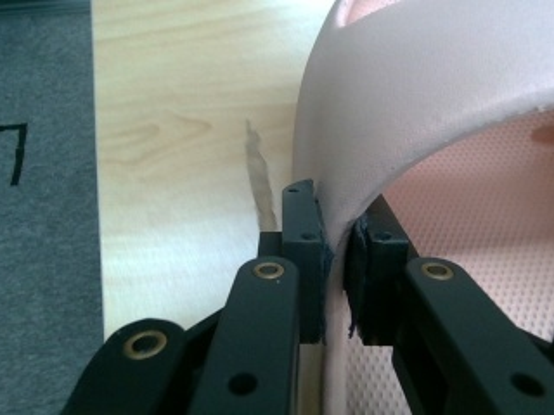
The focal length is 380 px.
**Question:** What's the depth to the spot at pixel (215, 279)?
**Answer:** around 167 mm

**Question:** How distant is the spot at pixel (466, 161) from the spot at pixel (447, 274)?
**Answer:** around 119 mm

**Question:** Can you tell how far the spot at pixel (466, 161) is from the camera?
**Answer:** around 172 mm

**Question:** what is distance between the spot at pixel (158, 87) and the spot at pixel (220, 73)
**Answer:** around 34 mm

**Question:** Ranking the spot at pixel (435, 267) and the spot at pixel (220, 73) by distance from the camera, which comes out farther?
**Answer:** the spot at pixel (220, 73)

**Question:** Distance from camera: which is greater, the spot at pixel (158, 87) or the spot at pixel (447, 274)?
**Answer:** the spot at pixel (158, 87)

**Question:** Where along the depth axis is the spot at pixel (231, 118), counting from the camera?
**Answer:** around 197 mm

